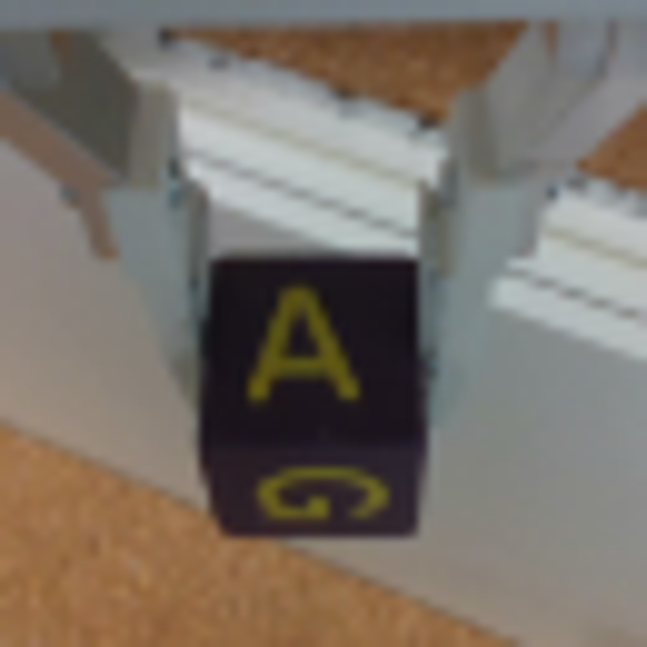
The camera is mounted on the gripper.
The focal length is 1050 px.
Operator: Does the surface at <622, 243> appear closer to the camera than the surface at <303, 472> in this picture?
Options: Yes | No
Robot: No
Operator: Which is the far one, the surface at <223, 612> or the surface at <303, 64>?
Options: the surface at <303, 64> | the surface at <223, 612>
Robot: the surface at <223, 612>
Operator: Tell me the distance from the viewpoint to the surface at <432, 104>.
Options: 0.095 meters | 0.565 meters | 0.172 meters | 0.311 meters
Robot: 0.311 meters
